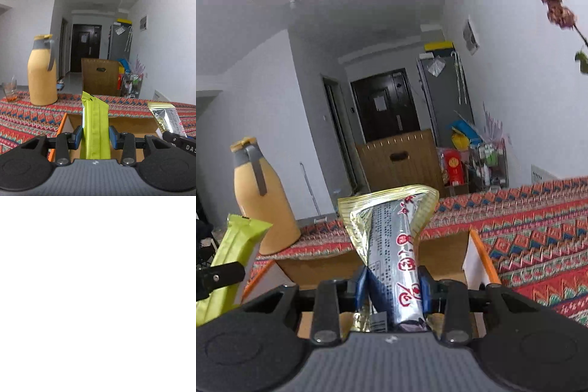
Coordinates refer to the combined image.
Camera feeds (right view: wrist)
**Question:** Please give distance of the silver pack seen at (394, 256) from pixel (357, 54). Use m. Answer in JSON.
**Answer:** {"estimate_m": 4.83}

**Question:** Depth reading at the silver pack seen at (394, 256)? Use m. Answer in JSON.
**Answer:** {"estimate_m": 0.13}

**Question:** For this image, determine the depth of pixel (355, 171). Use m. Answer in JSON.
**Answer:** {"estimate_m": 3.91}

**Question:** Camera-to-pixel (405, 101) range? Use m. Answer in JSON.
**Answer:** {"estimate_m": 4.44}

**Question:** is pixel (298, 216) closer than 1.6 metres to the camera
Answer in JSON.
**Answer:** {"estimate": false}

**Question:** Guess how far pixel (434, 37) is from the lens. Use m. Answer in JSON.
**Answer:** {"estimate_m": 2.92}

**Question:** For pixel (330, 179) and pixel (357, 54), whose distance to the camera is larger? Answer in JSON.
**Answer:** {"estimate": "pixel (357, 54)"}

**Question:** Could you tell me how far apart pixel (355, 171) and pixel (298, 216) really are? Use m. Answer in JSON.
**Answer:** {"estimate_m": 1.36}

